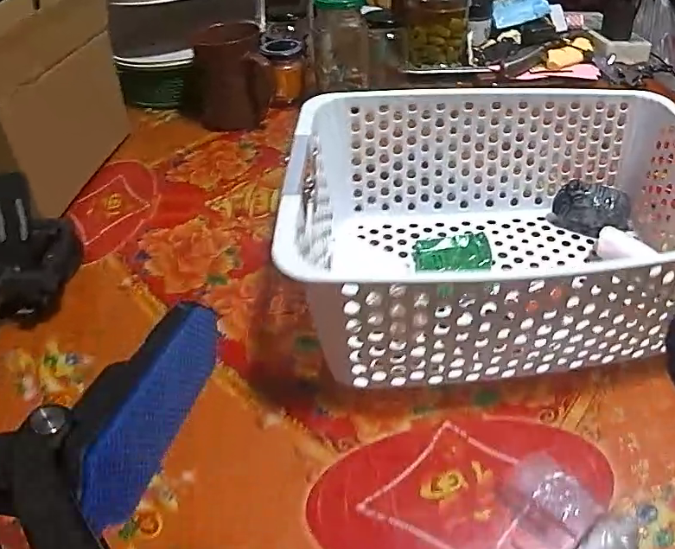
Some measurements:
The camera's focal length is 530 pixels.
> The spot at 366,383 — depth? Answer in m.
0.335 m
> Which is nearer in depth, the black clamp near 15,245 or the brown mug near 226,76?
the black clamp
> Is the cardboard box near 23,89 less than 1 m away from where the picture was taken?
yes
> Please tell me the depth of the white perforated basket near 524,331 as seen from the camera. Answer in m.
0.283 m
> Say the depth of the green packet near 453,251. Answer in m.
0.416 m
